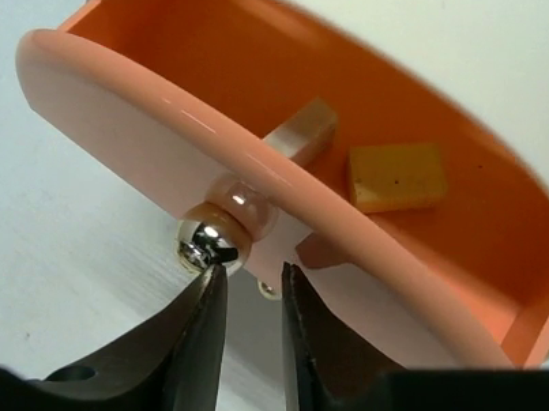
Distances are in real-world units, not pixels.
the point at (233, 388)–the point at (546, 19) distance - 28 cm
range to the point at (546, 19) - 14 cm
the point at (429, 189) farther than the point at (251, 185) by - 7 cm
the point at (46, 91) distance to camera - 17 cm
